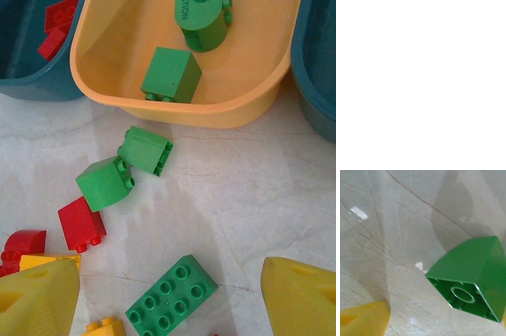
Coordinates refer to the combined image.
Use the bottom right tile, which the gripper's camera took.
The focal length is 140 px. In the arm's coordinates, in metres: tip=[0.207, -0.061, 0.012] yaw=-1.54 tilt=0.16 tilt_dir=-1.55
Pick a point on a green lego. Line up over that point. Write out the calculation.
Green lego: pixel (473, 273)
Spot straight below the gripper: (444, 300)
Offset right in the picture ≈ 0.009 m
Offset up in the picture ≈ 0.040 m
Picture right, in the arm's axes = (cos(yaw), sin(yaw)) = (cos(-1.54), sin(-1.54)) = (0.031, -1.000)
Picture up, in the arm's axes = (-sin(yaw), cos(yaw)) = (1.000, 0.031)
Move = offset right × picture right + offset up × picture up = 0.009 × (0.031, -1.000) + 0.040 × (1.000, 0.031) = (0.040, -0.008) m
New position = tip + move = (0.207, -0.061) + (0.040, -0.008) = (0.247, -0.069) m
Length of the move = √(0.040² + (-0.008)²) = 0.041 m
Lined up to begin with (within 0.02 m)? 0.041 ≥ 0.02, so no
